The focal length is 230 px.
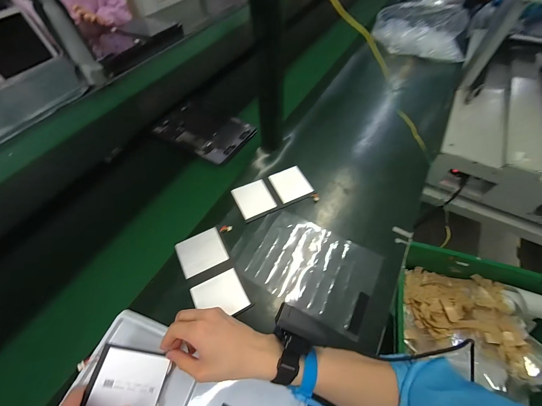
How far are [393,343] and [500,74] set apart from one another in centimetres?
97.7

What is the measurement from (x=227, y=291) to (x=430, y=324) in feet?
1.777

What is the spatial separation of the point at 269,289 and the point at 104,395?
263mm

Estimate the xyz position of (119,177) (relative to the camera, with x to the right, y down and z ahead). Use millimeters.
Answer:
(-382, -65, 587)

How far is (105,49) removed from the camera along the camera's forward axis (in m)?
1.107

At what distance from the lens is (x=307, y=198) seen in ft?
1.683

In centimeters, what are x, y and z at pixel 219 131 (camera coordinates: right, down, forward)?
(-14.0, -19.5, 63.3)

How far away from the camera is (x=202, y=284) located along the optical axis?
418 mm

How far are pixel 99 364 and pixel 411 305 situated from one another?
0.698 m

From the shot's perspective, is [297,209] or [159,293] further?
[297,209]

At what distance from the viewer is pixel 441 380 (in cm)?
27.5

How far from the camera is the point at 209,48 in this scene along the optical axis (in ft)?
3.252

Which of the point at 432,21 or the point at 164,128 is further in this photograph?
the point at 432,21

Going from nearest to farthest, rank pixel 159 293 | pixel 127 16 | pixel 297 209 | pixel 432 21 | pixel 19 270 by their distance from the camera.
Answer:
pixel 159 293
pixel 297 209
pixel 19 270
pixel 432 21
pixel 127 16

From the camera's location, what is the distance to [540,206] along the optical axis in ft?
1.994

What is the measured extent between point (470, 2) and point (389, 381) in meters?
1.503

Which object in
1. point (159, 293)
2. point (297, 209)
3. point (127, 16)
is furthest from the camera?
point (127, 16)

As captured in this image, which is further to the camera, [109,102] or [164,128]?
[109,102]

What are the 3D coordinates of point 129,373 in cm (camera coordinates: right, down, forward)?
(-19.4, 23.3, 31.8)

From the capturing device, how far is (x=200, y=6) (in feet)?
5.120

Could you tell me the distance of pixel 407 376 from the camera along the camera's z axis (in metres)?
0.299

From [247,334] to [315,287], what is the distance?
152mm

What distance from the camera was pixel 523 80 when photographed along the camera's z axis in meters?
0.802
